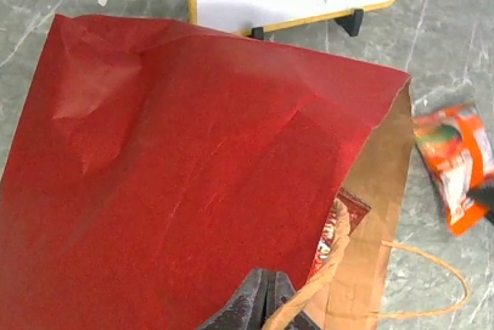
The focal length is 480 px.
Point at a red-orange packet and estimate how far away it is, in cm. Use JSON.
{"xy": [452, 139], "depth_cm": 65.4}
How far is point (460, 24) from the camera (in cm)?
71.3
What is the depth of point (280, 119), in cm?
21.4
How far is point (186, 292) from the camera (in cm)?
20.5
